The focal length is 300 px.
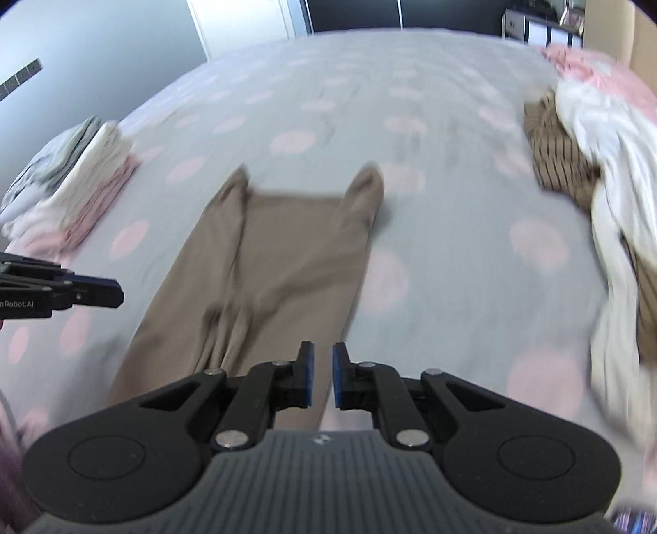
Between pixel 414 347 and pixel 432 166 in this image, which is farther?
pixel 432 166

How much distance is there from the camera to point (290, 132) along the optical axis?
0.464 metres

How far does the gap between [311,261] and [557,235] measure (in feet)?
0.861

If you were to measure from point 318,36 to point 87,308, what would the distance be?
1.402m

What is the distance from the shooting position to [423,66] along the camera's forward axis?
627 mm

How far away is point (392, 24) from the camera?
164.3 centimetres

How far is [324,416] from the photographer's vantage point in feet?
0.670

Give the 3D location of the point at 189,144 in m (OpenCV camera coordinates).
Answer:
(-0.258, -0.256, 0.521)

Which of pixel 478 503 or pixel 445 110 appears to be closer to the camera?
pixel 478 503

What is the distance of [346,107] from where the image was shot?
19.62 inches

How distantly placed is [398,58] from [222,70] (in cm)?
68.0

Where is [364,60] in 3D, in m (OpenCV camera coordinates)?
(0.116, -0.610, 0.711)

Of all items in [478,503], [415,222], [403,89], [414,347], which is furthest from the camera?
[403,89]

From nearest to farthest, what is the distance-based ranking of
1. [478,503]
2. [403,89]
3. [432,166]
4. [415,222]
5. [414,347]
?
[478,503] → [414,347] → [415,222] → [432,166] → [403,89]

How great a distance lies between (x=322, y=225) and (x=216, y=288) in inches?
4.81

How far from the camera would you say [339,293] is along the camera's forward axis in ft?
0.826

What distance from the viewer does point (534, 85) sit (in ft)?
1.711

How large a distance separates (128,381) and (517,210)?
43.4cm

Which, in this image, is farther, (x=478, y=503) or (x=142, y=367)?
(x=142, y=367)

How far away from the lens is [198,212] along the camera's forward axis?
37.3 centimetres

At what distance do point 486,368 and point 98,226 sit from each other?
22.39 inches

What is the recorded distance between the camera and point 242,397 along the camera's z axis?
73 millimetres

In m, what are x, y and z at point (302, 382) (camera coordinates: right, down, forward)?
(-0.006, 0.034, 0.094)
